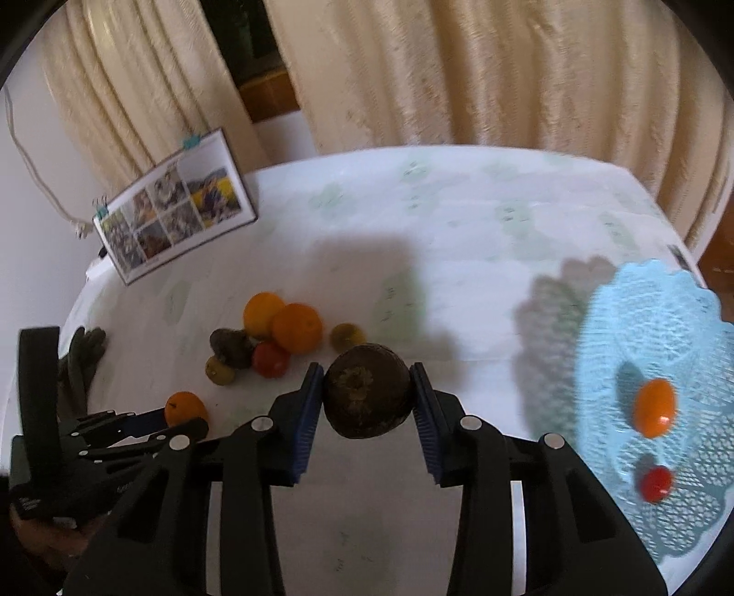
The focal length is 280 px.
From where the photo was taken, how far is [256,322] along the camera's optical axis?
0.212 meters

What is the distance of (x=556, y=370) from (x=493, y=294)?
0.080 meters

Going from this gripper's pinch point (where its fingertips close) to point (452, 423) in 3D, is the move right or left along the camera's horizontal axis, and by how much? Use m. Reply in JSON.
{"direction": "right", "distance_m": 0.027}

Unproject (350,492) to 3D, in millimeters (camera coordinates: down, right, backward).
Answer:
(120, -9, -148)

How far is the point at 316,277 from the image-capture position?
0.264 metres

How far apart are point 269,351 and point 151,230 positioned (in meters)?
0.325

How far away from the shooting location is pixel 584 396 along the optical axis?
0.120 metres

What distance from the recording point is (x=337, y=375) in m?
0.116

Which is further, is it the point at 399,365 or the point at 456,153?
the point at 456,153

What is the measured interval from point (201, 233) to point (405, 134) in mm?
406

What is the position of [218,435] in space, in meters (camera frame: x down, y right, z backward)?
(0.109, -0.118, -0.187)

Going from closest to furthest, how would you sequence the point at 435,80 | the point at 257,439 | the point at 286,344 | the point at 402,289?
1. the point at 257,439
2. the point at 286,344
3. the point at 402,289
4. the point at 435,80

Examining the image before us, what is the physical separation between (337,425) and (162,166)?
405 mm

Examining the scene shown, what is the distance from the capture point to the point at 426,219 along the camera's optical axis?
0.279 m

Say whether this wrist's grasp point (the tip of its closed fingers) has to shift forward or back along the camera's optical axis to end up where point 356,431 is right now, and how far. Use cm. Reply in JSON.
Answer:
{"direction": "back", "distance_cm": 2.3}

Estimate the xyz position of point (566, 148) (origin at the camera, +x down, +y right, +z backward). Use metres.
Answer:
(-0.384, 0.510, -0.493)

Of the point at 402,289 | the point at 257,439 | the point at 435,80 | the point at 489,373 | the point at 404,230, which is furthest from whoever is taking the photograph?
the point at 435,80

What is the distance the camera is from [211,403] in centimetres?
20.6

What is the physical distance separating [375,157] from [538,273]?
266 mm

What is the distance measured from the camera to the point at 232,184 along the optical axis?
32.6cm

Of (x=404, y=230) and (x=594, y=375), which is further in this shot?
(x=404, y=230)

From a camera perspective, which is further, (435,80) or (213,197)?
(435,80)

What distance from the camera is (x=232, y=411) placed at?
0.198 metres

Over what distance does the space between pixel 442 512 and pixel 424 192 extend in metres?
0.312

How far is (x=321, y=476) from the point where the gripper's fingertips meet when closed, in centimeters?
8.8

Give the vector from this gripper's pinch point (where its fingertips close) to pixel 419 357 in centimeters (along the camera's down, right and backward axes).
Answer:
(0.4, 3.8, -6.5)

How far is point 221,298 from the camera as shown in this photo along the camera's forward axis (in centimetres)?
28.0
